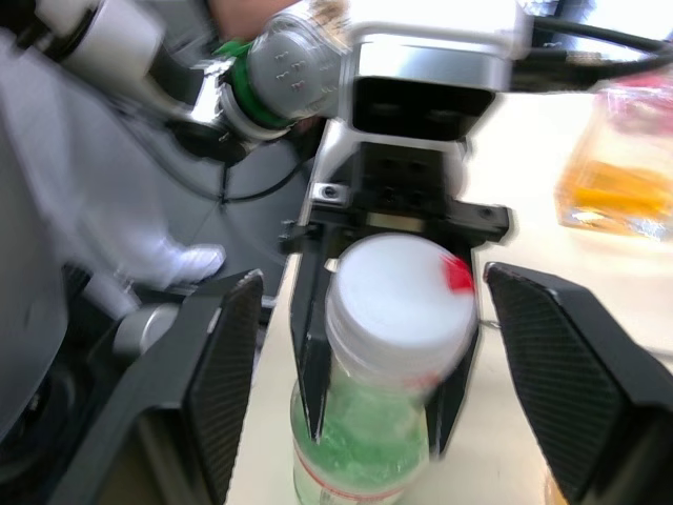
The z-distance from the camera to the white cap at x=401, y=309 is 93 mm.
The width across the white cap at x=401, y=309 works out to 34 mm.
